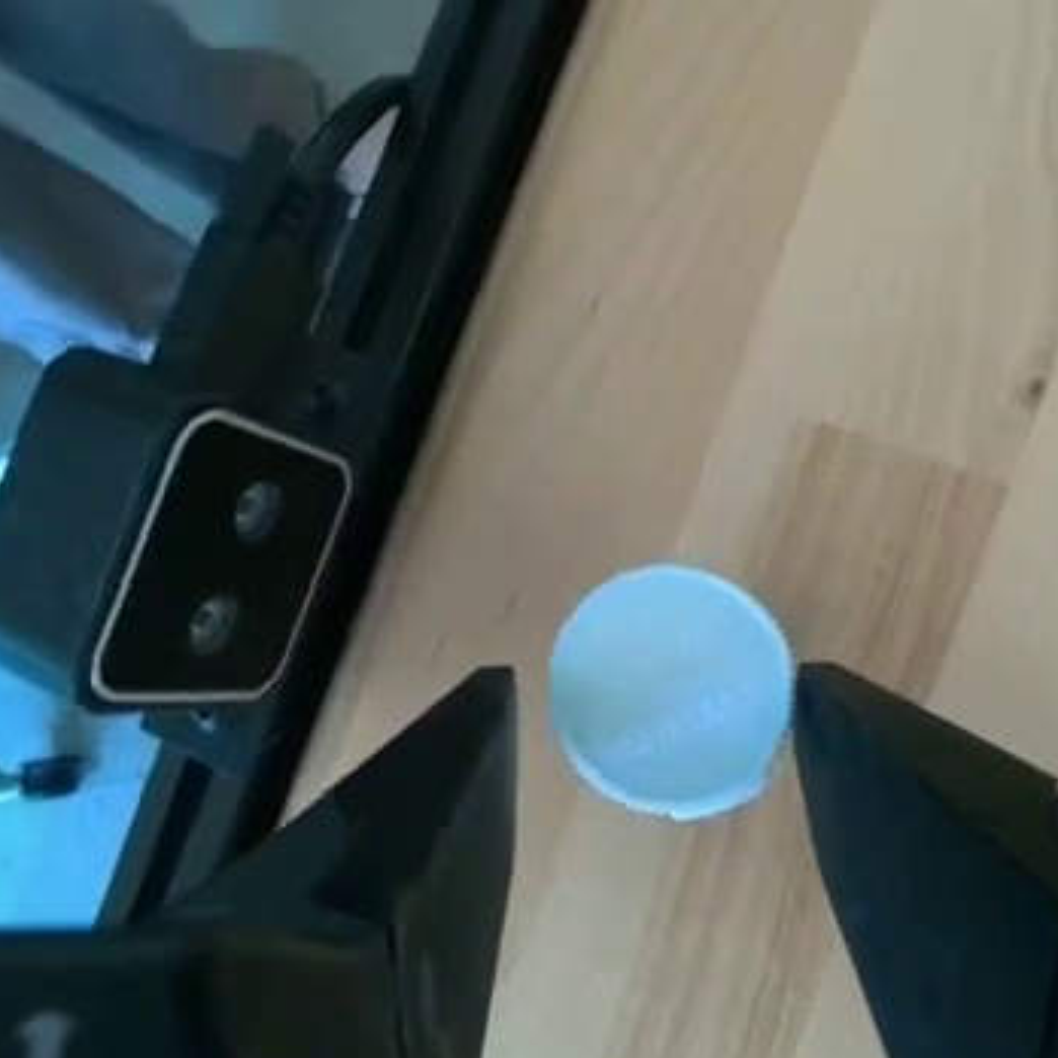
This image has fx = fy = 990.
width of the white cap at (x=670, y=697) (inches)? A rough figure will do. My estimate is 1 inch.
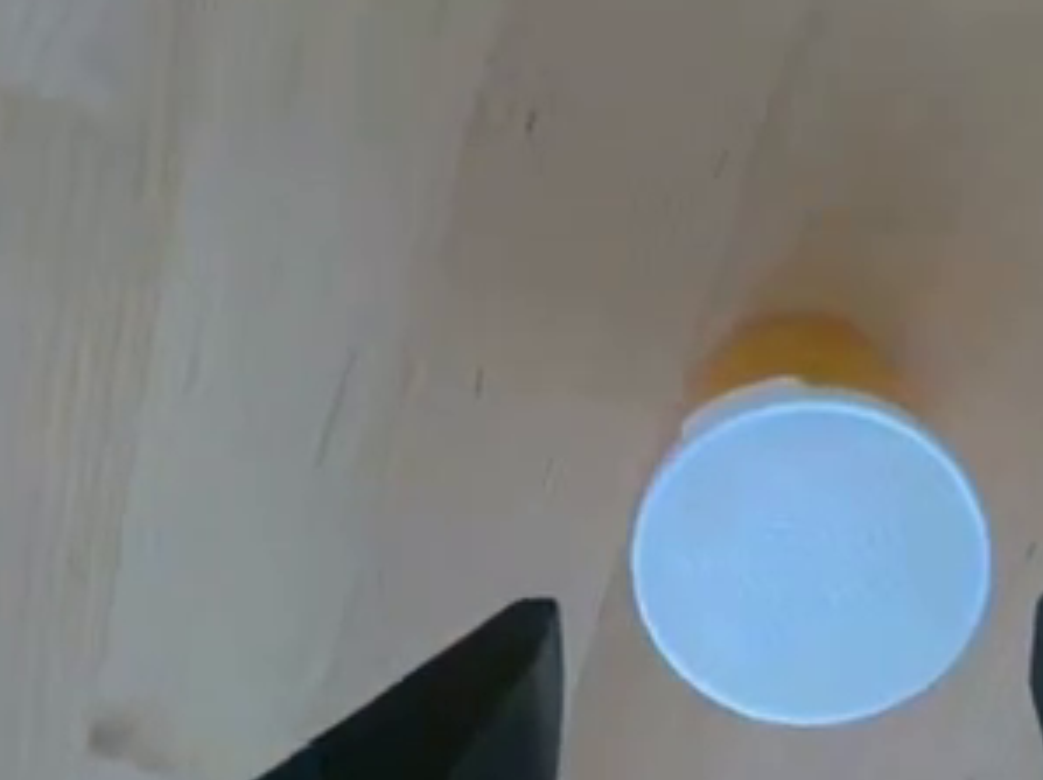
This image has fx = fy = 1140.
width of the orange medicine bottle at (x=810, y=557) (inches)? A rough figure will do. My estimate is 2 inches.
